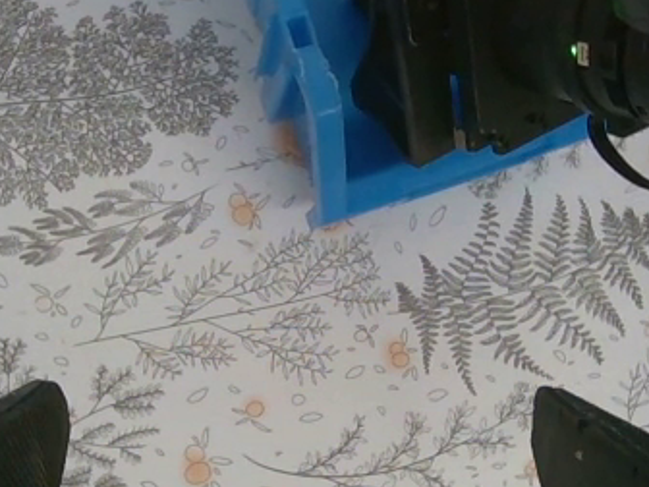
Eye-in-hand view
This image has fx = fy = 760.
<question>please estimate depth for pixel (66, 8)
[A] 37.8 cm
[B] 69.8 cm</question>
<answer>[A] 37.8 cm</answer>
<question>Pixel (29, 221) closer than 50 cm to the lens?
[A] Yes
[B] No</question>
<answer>[A] Yes</answer>
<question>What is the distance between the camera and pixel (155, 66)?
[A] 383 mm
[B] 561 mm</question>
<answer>[A] 383 mm</answer>
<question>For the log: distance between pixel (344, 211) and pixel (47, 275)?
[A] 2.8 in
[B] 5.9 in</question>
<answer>[B] 5.9 in</answer>
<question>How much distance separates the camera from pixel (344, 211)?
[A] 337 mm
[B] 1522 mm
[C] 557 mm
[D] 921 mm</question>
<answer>[A] 337 mm</answer>
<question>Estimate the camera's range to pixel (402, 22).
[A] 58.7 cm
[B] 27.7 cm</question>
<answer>[B] 27.7 cm</answer>
